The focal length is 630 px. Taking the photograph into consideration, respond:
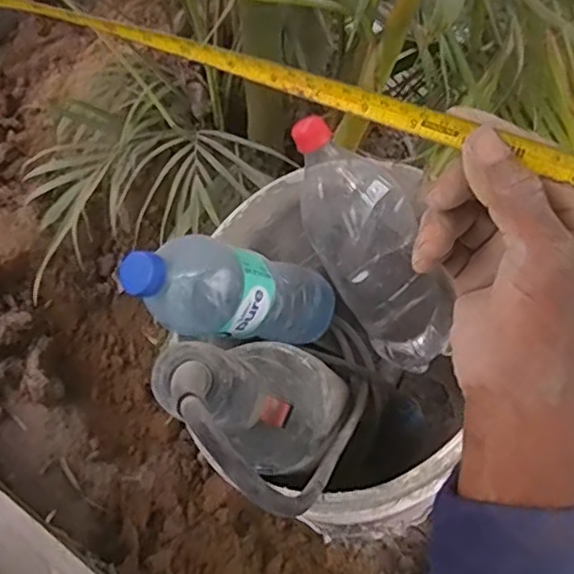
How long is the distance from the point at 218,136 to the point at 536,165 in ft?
1.728

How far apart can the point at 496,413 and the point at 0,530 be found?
1.816 feet

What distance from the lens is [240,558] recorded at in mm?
710

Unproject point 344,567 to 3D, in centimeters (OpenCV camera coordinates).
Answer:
(6.1, 29.1, 68.4)

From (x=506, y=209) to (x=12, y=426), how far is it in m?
0.674

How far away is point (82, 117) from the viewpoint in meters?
0.749

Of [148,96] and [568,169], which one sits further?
[148,96]

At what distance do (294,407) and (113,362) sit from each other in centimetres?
48.7

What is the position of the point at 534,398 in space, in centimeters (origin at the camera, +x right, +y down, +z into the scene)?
(10.3, 4.6, 26.4)

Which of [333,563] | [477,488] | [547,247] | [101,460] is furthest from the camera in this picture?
[101,460]

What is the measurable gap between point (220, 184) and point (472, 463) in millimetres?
506

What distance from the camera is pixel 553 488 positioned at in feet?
0.890

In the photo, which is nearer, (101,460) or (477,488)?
(477,488)

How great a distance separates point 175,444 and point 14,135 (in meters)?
0.553

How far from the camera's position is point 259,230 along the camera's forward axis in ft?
2.097

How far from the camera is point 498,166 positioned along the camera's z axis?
26.1 centimetres

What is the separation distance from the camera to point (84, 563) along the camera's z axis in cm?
64.3

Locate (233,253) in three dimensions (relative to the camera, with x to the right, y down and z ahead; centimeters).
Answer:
(-4.2, -2.7, 50.0)

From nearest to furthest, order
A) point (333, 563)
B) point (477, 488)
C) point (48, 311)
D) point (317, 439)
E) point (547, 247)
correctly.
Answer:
point (547, 247) → point (477, 488) → point (317, 439) → point (333, 563) → point (48, 311)

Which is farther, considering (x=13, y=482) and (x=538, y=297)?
(x=13, y=482)

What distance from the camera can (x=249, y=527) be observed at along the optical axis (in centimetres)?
72.5

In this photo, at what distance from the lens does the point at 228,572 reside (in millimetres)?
695

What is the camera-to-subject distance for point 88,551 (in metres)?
0.675
